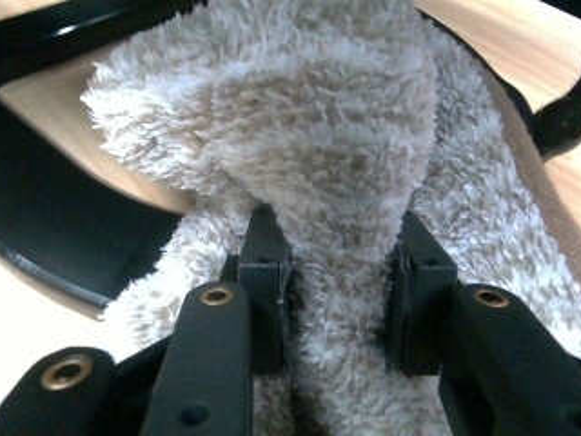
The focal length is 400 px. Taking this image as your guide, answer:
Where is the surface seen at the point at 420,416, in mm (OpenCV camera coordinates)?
(27, 42, 83)

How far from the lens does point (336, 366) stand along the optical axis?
0.085 m

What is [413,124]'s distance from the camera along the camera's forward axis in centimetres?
8.6

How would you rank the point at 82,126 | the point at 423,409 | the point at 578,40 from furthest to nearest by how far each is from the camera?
the point at 578,40 → the point at 82,126 → the point at 423,409

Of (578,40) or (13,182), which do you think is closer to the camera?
(13,182)

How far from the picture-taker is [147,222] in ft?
0.410

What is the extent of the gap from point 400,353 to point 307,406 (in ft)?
0.075

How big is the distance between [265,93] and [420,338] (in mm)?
61

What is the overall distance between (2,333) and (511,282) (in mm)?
140

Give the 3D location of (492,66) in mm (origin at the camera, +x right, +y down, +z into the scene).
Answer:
(129, -97, 250)

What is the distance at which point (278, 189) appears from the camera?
86 millimetres

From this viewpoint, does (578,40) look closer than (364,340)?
No

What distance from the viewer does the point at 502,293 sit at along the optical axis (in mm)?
71

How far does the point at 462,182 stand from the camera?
117mm

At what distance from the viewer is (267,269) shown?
0.076 meters

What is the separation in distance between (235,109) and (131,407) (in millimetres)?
62

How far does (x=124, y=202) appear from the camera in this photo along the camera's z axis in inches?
5.34

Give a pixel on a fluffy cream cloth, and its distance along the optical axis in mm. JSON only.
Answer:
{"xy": [333, 137], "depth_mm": 83}

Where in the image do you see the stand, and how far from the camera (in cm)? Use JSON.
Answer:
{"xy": [22, 209], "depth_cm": 13.4}
